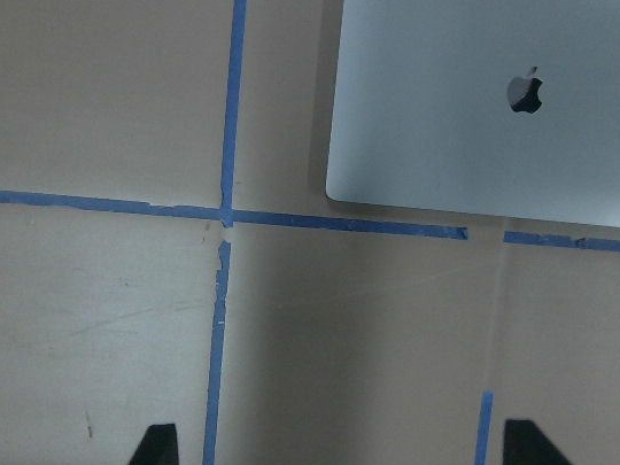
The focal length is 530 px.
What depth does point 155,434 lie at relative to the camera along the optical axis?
13.6 cm

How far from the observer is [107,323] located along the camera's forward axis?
44.3cm

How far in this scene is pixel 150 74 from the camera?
428 millimetres

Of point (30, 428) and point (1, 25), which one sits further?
point (30, 428)

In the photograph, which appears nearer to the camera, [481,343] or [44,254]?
[44,254]

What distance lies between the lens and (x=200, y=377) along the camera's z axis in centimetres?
45.3

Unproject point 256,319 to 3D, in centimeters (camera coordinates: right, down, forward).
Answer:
(-4.6, 7.5, 45.2)

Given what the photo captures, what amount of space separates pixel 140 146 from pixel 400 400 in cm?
31.0

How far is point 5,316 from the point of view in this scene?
0.436m

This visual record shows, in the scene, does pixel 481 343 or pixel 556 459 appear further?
pixel 481 343

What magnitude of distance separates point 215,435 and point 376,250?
0.213m

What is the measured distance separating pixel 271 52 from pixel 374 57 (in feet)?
0.274

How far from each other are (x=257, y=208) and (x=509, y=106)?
22.3cm

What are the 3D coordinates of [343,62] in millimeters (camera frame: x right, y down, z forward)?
(27, -136, 430)

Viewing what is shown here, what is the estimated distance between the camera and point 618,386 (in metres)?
0.483

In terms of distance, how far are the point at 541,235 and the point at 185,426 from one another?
1.145 ft

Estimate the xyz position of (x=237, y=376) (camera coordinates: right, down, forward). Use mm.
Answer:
(-63, 124, 455)

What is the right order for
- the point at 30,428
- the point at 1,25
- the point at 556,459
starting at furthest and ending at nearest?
the point at 30,428 > the point at 1,25 > the point at 556,459

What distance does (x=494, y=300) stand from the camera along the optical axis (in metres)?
0.466

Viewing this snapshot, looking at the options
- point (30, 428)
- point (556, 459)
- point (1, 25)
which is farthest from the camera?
point (30, 428)

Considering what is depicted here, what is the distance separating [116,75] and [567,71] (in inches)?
14.45

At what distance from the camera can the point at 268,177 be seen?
0.443 m

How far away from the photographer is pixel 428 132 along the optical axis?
44.0 cm
